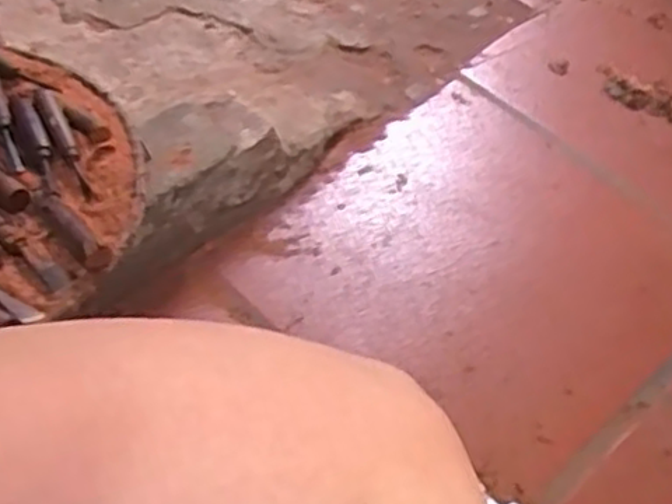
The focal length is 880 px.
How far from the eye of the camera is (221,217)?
3.092 ft

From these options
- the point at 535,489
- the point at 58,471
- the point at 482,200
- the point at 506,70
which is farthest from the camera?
the point at 506,70

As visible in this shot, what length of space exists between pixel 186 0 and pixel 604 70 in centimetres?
62.6

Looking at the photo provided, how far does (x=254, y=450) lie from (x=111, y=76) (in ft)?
3.004

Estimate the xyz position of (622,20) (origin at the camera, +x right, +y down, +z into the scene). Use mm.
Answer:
(475, -384, 1467)

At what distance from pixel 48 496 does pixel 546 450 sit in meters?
0.704

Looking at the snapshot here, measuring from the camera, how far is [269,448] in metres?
0.240

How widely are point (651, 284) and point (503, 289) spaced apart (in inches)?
7.01

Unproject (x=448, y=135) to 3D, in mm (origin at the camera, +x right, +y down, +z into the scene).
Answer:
(149, -155, 1168)

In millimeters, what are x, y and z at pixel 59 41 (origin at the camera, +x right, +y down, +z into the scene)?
(-354, -270, 1114)

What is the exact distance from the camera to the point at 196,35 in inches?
46.72

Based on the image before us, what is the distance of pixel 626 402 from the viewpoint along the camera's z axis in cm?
89.9

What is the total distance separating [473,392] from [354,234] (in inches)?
9.14

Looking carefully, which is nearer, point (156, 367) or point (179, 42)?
point (156, 367)

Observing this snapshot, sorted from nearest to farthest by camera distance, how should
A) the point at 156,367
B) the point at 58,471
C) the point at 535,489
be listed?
the point at 58,471 < the point at 156,367 < the point at 535,489

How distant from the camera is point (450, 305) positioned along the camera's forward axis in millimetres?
956

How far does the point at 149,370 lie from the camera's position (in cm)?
23.7

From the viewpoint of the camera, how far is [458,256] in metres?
1.015

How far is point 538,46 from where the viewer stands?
1360mm

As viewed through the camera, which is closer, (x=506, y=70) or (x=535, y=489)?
(x=535, y=489)

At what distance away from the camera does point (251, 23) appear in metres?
1.233

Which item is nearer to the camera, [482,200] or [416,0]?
[482,200]

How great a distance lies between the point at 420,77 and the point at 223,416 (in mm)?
1062
